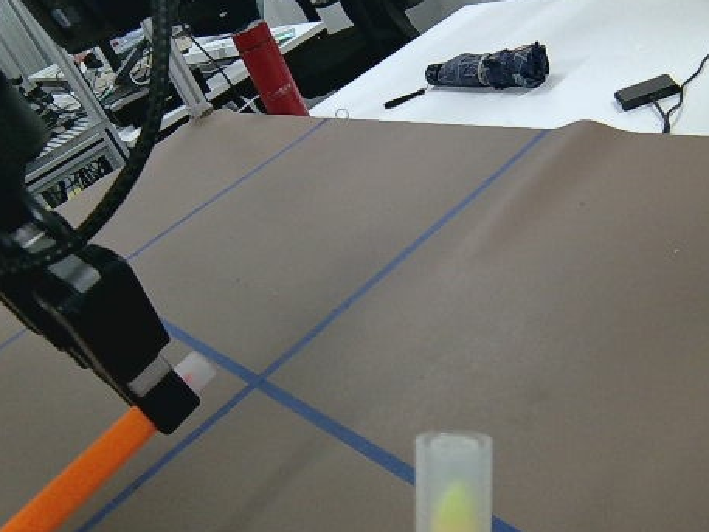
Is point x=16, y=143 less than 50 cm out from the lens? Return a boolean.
true
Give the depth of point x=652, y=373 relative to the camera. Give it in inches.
Somewhere near 16.5 in.
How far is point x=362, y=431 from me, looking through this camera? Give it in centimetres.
Somewhere near 48.3 cm.
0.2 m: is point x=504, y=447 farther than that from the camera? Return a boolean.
true
